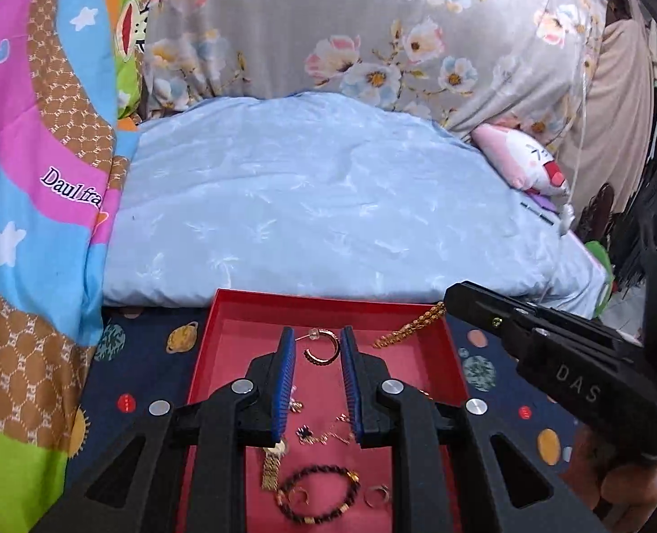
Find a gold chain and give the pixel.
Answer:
(411,327)

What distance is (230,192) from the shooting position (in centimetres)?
39.6

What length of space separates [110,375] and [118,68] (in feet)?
2.340

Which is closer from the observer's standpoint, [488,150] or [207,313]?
[207,313]

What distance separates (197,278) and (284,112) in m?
0.694

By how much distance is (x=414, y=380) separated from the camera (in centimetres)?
27.3

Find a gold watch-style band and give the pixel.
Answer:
(271, 467)

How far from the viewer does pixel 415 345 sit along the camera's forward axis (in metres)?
0.307

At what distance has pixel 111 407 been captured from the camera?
0.182 metres

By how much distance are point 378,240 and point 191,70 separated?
86.0 centimetres

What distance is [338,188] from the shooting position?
1.557ft

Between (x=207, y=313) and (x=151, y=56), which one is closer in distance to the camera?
(x=207, y=313)

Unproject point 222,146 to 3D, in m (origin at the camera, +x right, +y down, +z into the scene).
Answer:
(-0.228, -0.260, 0.529)

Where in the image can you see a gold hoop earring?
(323, 352)

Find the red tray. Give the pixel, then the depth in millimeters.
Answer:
[244,303], 270 millimeters

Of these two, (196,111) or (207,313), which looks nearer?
(207,313)

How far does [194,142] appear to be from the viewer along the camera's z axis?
1.721 feet

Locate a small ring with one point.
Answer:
(377, 495)

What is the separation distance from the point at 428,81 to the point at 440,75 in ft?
0.178

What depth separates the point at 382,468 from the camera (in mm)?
199

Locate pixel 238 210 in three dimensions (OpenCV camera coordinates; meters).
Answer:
(-0.126, -0.079, 0.371)

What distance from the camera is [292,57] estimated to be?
0.720 m
